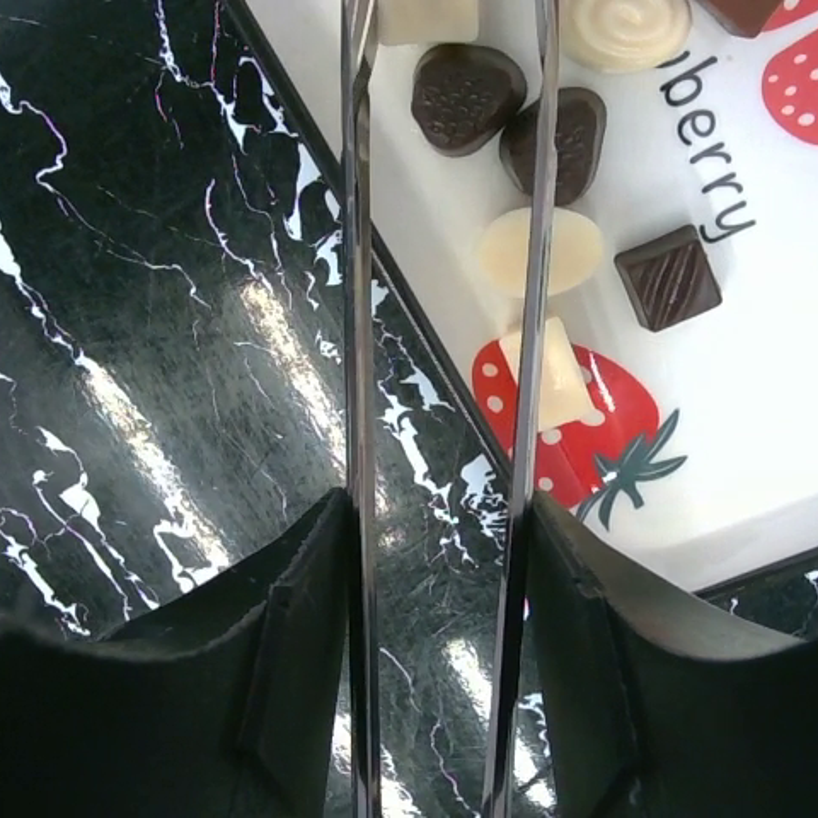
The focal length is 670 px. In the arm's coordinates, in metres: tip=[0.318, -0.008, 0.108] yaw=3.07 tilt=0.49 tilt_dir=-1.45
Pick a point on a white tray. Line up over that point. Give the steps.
White tray: pixel (810, 435)
Going straight down, the gripper lands at: (464, 379)
Gap right in the image ≈ 0.123 m
Gap up in the image ≈ -0.022 m
Image right, in the arm's axes = (cos(yaw), sin(yaw)) = (cos(3.07), sin(3.07)) = (-0.997, 0.072)
Image up, in the arm's axes = (-sin(yaw), cos(yaw)) = (-0.072, -0.997)
Move = gap right × image right + gap up × image up = 0.123 × (-0.997, 0.072) + (-0.022) × (-0.072, -0.997) = (-0.121, 0.031) m
Goal = tip + move = (0.318, -0.008) + (-0.121, 0.031) = (0.197, 0.023) m
Length of the move = √((-0.121)² + 0.031²) = 0.125 m
Already lined up (within 0.02 m)? 0.125 ≥ 0.02, so no
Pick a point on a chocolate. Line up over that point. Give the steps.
Chocolate: pixel (667, 273)
Going straight down, the gripper lands at: (464, 379)
Gap right in the image ≈ 0.062 m
Gap up in the image ≈ 0.038 m
Image right, in the arm's axes = (cos(yaw), sin(yaw)) = (cos(3.07), sin(3.07)) = (-0.997, 0.072)
Image up, in the arm's axes = (-sin(yaw), cos(yaw)) = (-0.072, -0.997)
Move = gap right × image right + gap up × image up = 0.062 × (-0.997, 0.072) + 0.038 × (-0.072, -0.997) = (-0.065, -0.033) m
Goal = tip + move = (0.318, -0.008) + (-0.065, -0.033) = (0.253, -0.041) m
Length of the move = √((-0.065)² + (-0.033)²) = 0.073 m
Already lined up (within 0.02 m)? 0.073 ≥ 0.02, so no
